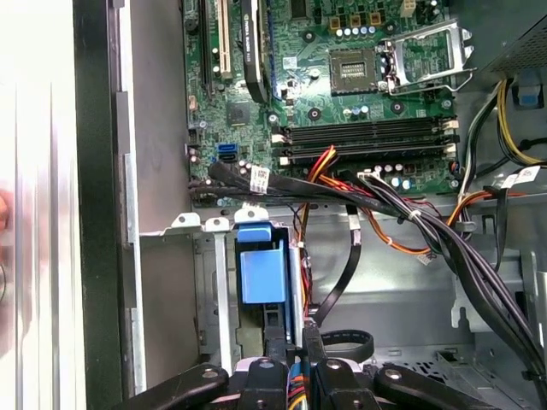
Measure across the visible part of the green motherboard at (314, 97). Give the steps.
True span: about 24.1 cm
Edges: (187, 97), (451, 97)
Span in pixels = 451 - 187 = 264 px
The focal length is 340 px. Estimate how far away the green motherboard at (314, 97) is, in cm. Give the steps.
Depth = focal length * true span / span in pixels = 340 * 24.1 / 264 = 31.0 cm
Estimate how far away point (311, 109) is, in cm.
31.0
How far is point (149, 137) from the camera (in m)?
0.241
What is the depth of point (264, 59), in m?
0.253
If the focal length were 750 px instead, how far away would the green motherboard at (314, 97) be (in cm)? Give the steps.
Depth = focal length * true span / span in pixels = 750 * 24.1 / 264 = 68.5 cm
